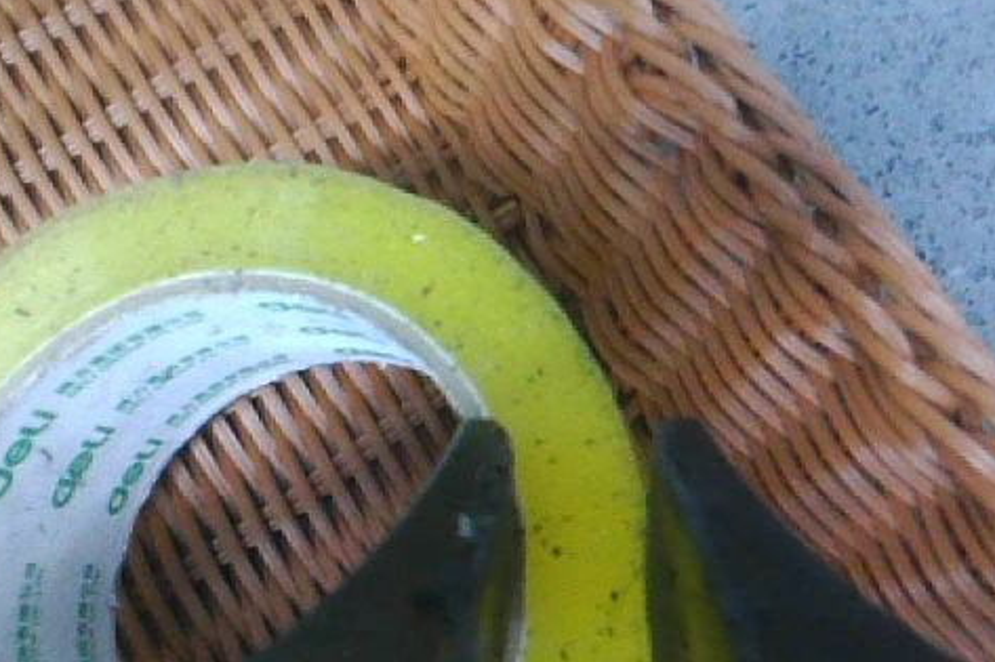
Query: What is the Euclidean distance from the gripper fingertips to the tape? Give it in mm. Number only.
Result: 56
